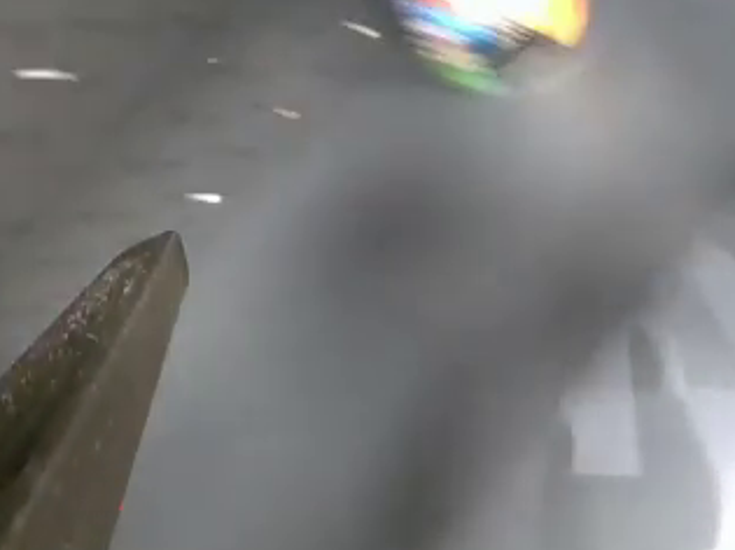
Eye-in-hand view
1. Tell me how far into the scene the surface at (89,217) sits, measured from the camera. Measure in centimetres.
Approximately 28.5 cm
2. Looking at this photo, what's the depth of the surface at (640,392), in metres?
Approximately 0.231 m
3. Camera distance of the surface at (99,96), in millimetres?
Approximately 263 mm
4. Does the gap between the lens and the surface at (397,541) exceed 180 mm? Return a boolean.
True
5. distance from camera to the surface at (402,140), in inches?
Approximately 12.2 in
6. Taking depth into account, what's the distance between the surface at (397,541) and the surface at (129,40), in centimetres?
Approximately 18.5 cm
